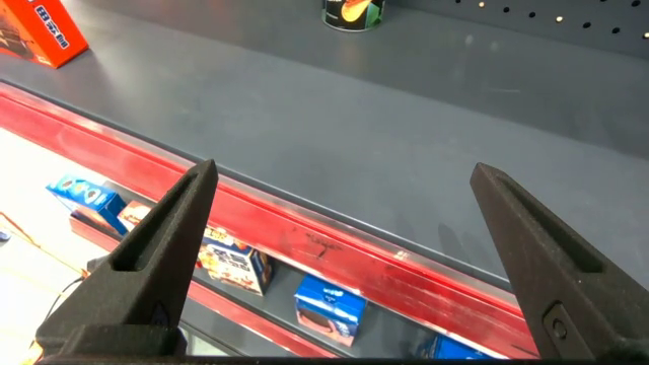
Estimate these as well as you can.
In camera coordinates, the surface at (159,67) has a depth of 0.279 m.
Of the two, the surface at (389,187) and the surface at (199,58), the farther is the surface at (199,58).
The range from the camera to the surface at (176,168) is 0.221 m.
